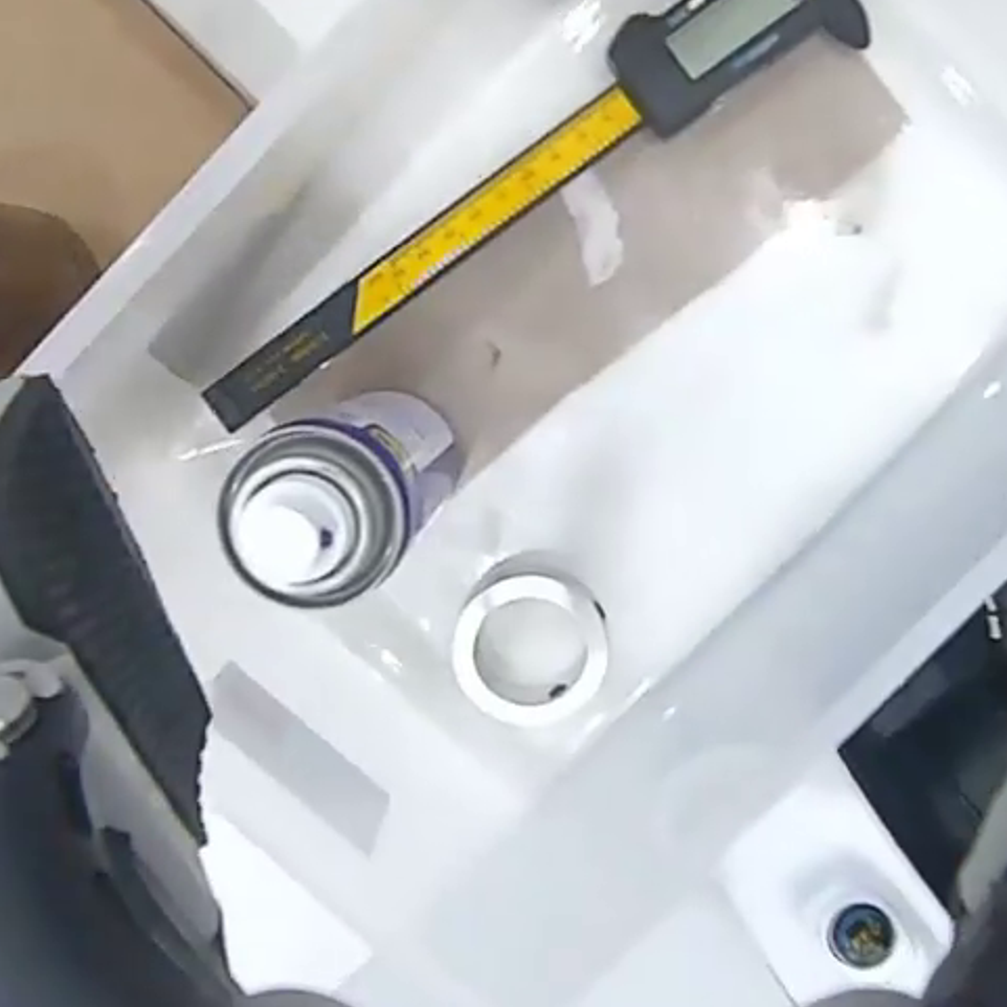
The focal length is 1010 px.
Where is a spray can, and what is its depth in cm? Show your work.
Pixel: (323, 507)
Edges: (303, 418), (382, 578)
Size in the image = sqrt((382 - 303)^2 + (578 - 418)^2) = 178 px
Actual size ≈ 4.1 cm
Depth = focal length * actual size / size in the image = 1010 * 4.1 / 178 = 23.3 cm
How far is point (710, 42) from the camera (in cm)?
29.4
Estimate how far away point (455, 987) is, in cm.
24.7
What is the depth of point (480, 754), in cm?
33.3
